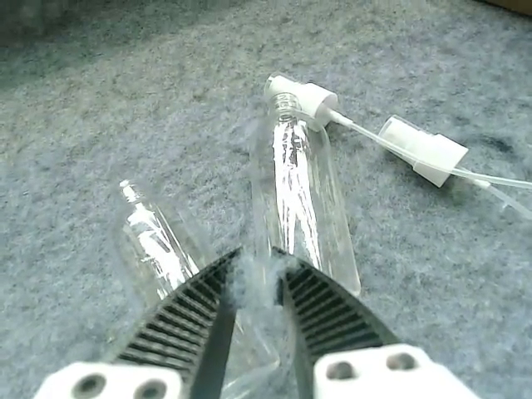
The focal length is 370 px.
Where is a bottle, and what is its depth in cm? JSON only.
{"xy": [298, 199], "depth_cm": 15.8}
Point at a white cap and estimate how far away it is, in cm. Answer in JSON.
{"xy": [438, 151], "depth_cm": 18.7}
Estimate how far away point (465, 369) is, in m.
0.15
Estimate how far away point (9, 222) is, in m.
0.22
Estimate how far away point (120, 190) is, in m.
0.22
